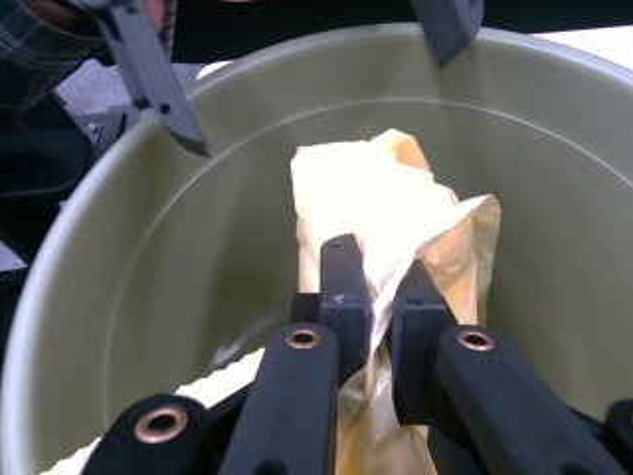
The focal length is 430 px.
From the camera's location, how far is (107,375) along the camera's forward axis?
14.3 centimetres

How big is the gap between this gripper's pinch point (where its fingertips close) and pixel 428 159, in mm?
109

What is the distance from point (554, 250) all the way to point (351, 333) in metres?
0.152

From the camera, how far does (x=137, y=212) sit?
15.5 centimetres

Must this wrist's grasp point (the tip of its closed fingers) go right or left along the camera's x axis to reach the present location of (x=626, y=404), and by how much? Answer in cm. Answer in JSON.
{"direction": "right", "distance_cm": 3.2}

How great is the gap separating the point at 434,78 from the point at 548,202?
0.074m

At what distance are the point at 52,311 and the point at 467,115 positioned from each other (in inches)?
6.78

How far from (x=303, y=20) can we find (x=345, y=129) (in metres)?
1.069

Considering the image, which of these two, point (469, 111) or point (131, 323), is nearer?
point (131, 323)

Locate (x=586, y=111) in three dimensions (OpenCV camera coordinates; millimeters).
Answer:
(100, -47, 157)

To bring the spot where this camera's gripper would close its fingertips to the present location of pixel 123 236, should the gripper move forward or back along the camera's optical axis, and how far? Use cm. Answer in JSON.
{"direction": "forward", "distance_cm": 3.9}

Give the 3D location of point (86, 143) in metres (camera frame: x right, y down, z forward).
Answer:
(-0.232, -0.095, 0.433)

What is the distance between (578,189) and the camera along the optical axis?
0.568ft

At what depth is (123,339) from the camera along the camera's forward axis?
15.3cm

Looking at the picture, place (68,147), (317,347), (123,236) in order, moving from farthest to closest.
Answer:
(68,147) → (123,236) → (317,347)

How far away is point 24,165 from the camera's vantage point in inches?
16.05

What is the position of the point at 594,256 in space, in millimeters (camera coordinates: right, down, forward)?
(115, 8, 176)

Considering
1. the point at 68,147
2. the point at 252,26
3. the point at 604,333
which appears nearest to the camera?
the point at 604,333

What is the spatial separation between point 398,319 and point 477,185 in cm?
14.4

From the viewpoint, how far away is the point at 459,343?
0.070m

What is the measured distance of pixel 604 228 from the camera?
169 millimetres

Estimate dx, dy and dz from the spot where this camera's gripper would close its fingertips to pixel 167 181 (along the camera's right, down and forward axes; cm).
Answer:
(-6.7, -2.8, 5.2)

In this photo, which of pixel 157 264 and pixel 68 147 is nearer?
pixel 157 264

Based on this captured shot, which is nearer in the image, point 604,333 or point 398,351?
point 398,351

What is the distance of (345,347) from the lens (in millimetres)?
80

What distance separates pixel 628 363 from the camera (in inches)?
6.49

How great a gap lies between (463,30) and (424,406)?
0.365 ft
